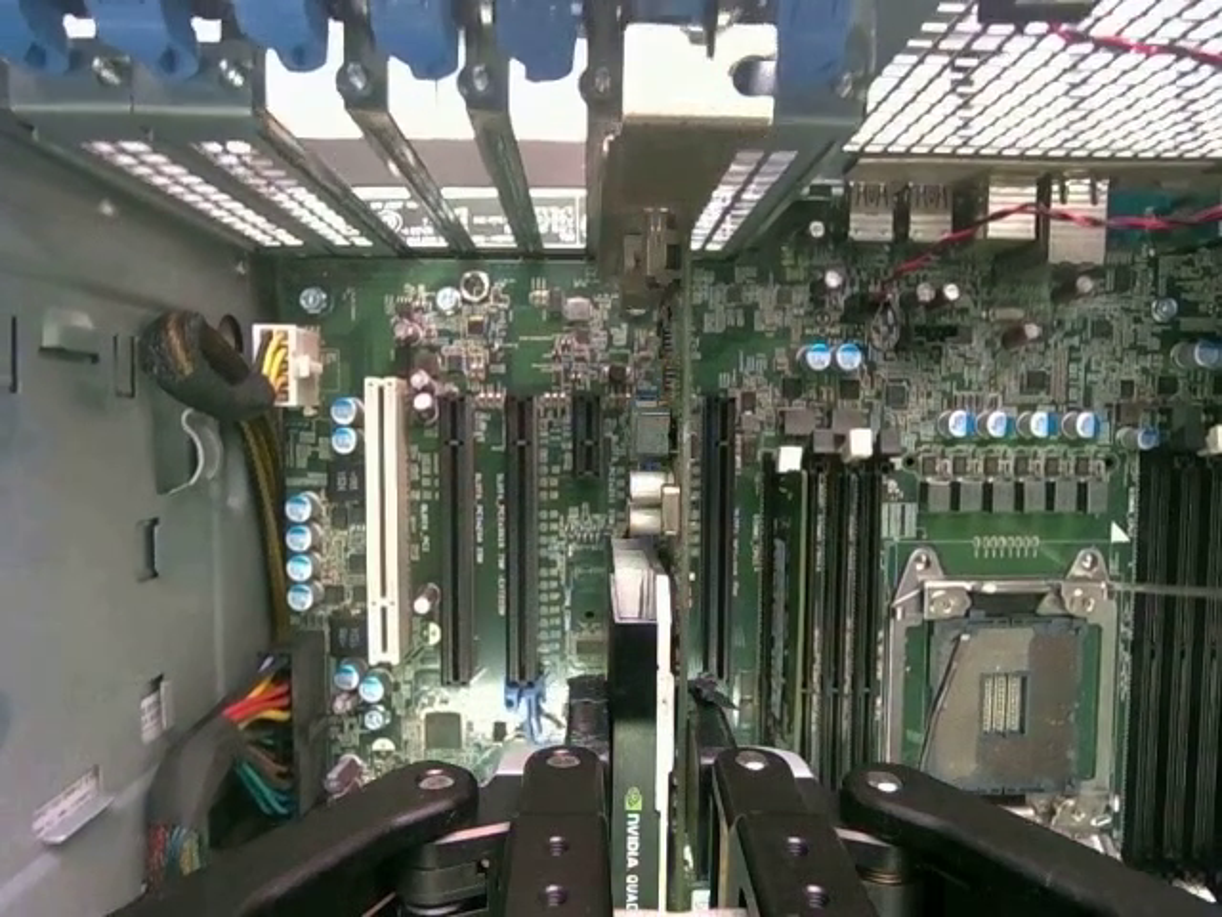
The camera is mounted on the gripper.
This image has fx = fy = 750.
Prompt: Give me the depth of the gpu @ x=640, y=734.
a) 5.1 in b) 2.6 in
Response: a

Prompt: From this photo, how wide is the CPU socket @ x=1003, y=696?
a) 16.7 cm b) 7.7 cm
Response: b

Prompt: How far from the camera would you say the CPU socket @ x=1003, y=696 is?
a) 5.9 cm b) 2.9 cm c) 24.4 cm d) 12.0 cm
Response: c

